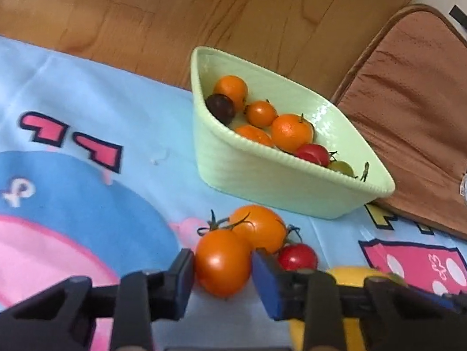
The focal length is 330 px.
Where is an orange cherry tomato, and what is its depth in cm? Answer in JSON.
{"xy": [230, 86], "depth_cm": 29.3}
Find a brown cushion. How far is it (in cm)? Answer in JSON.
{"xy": [419, 96], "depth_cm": 39.2}
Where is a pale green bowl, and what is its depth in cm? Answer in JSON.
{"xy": [237, 166], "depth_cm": 20.2}
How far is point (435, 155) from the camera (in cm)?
47.2
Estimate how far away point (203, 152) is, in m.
0.214
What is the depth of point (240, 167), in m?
0.202
